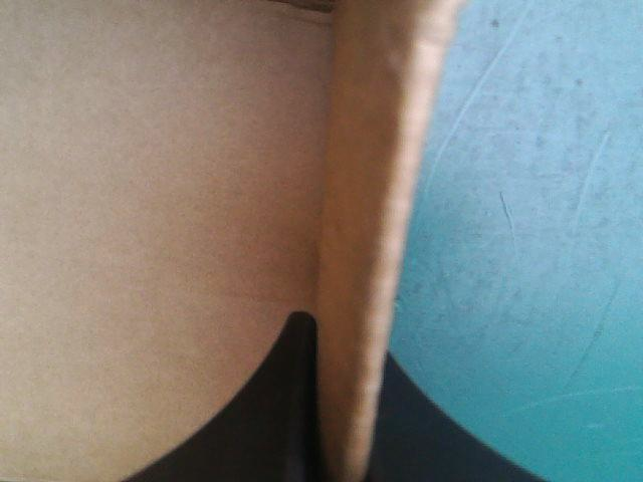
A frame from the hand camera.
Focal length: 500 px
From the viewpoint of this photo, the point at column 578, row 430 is 7 in away.
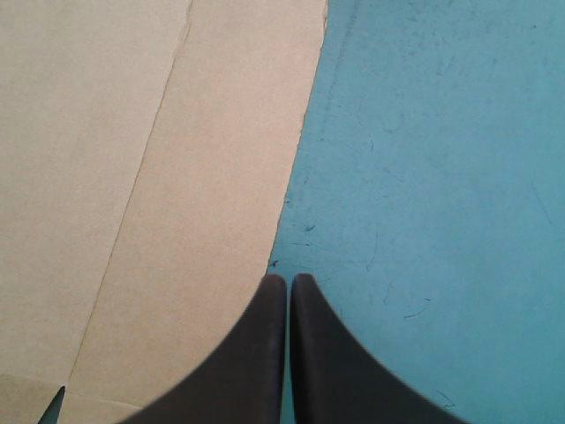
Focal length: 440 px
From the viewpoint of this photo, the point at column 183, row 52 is 12 in away.
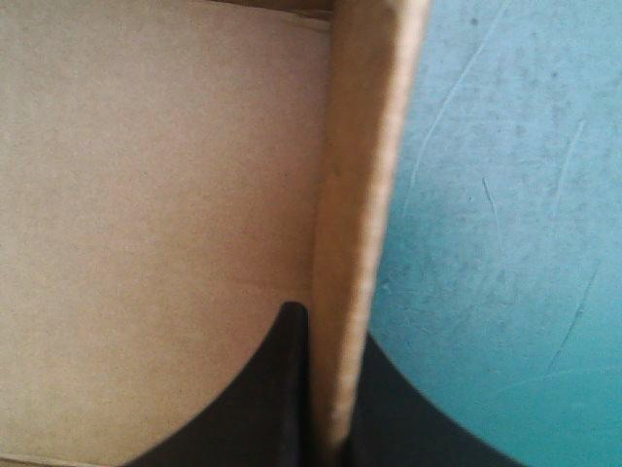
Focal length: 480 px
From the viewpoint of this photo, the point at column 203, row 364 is 7 in away.
